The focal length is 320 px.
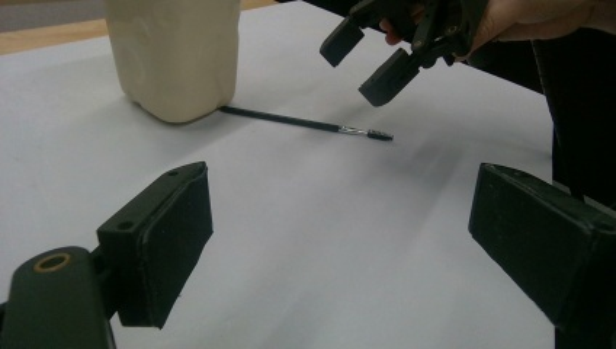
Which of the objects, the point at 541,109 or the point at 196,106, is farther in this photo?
the point at 541,109

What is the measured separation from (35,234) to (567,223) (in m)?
0.24

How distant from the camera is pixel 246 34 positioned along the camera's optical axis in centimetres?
45.6

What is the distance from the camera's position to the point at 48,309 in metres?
0.05

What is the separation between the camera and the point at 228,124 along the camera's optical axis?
0.947 ft

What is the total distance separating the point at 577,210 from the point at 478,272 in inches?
6.82

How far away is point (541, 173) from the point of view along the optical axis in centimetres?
33.2

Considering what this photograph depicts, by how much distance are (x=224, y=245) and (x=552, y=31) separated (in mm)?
291

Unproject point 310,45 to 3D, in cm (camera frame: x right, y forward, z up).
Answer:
(0.3, 46.6, 19.1)

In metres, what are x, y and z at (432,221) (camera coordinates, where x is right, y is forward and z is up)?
(0.098, 0.248, -0.037)

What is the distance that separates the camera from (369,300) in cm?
18.8

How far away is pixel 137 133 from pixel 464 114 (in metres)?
0.37

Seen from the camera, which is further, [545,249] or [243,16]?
[243,16]

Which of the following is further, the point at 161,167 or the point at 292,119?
the point at 292,119

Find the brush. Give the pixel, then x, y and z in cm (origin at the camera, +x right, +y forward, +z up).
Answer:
(305, 122), at (-0.2, 30.9, 5.1)

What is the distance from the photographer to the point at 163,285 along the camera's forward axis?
73mm

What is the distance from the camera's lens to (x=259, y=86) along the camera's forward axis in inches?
13.83

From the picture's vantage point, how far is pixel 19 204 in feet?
0.62
